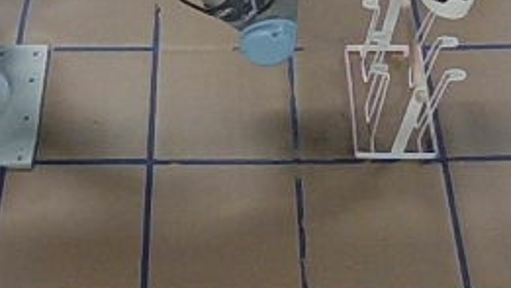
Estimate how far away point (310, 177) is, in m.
1.16
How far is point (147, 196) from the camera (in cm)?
114.8
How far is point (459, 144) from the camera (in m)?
1.19
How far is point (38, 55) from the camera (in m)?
1.27
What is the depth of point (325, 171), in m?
1.17
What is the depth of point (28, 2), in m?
1.35
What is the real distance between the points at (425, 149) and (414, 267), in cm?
21.3
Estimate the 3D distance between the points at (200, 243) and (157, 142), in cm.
19.9
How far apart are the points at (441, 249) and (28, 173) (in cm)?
66.4
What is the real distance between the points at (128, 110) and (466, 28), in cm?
63.1
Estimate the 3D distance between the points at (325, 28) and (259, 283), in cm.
51.6
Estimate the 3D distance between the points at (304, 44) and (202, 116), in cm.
24.1
